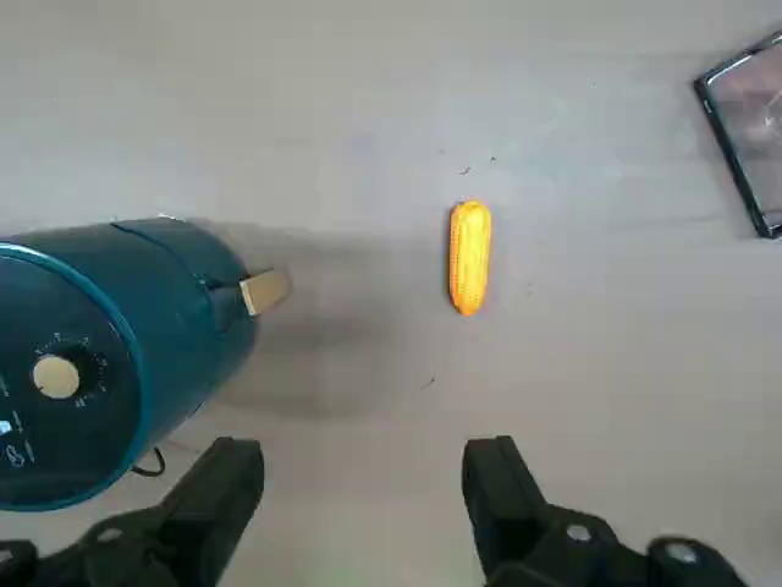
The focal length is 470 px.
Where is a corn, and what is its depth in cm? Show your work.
Position in the image: (471, 217)
Edges: (471, 201), (471, 313)
Apparent span = 313 - 201 = 112 px
True span ~ 13.2 cm
Distance = focal length * true span / apparent span = 470 * 13.2 / 112 = 55.4 cm
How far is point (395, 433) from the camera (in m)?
0.627
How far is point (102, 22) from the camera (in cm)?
53.4
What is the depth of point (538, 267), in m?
0.583
